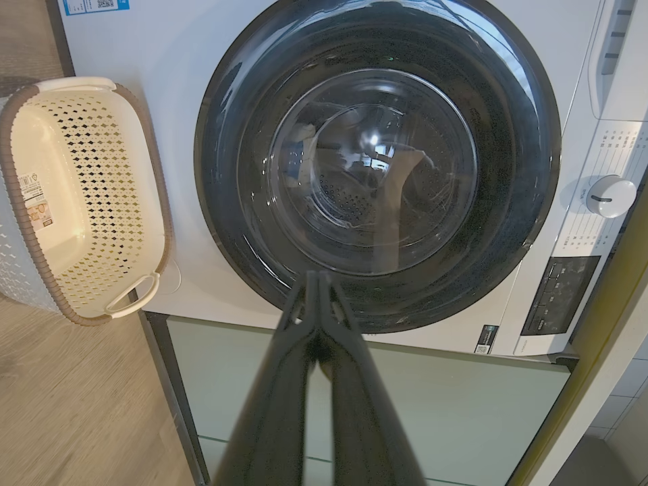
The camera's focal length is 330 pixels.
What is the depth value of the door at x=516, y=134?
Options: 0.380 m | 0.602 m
0.380 m
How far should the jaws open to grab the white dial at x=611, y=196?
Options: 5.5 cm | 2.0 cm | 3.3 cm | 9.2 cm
5.5 cm
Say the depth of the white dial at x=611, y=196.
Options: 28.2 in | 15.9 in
15.9 in
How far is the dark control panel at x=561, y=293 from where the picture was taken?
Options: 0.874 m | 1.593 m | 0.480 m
0.480 m
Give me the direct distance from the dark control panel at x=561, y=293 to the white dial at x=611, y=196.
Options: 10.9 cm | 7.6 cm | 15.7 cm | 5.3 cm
15.7 cm
